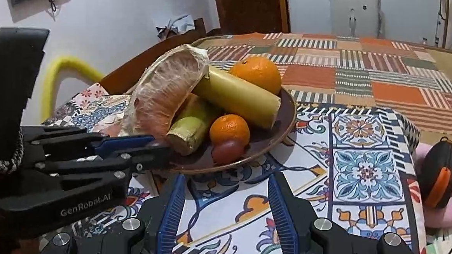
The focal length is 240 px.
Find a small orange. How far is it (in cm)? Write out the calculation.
Position in the image: (258, 70)
Endpoints: (239, 61), (281, 81)
Apparent span = sqrt((281 - 239)^2 + (81 - 61)^2) = 47 px
Actual span: about 5.3 cm
Distance = focal length * actual span / apparent span = 240 * 5.3 / 47 = 27.1 cm
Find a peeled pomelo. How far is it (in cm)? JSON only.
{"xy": [165, 85], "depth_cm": 22.3}
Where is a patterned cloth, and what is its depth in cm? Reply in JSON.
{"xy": [323, 69], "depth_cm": 79.7}
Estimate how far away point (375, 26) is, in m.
1.311
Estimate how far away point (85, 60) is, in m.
1.314
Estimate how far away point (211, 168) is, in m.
0.190
